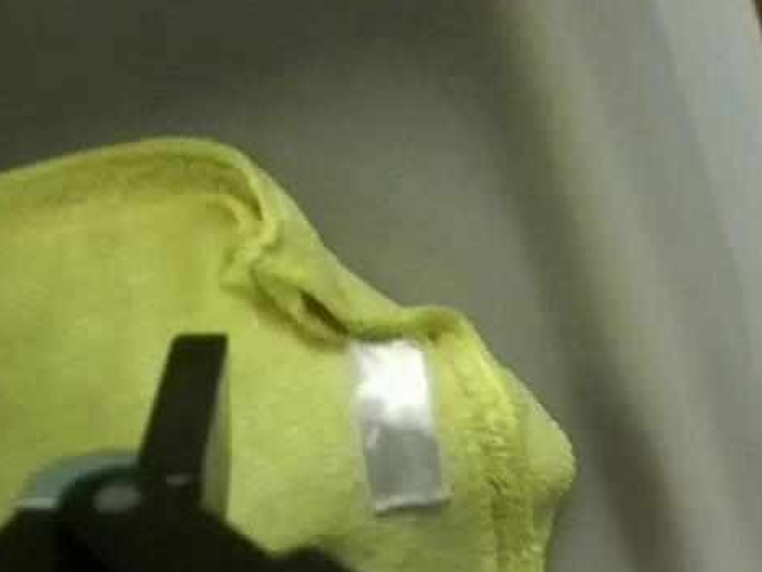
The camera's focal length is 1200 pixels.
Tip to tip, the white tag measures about 4 cm.
